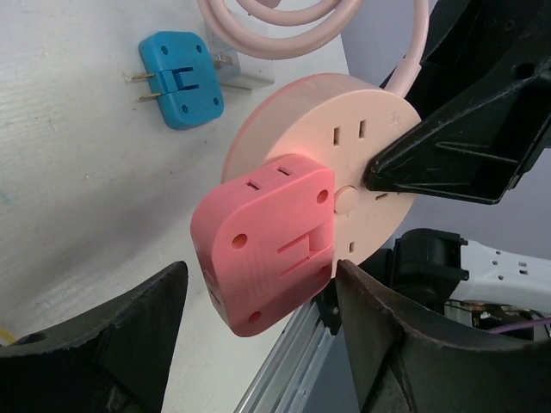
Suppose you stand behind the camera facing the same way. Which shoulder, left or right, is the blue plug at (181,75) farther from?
right
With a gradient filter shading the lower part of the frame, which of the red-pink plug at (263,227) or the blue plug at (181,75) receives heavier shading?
the red-pink plug
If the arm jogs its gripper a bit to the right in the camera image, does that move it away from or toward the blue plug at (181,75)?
away from
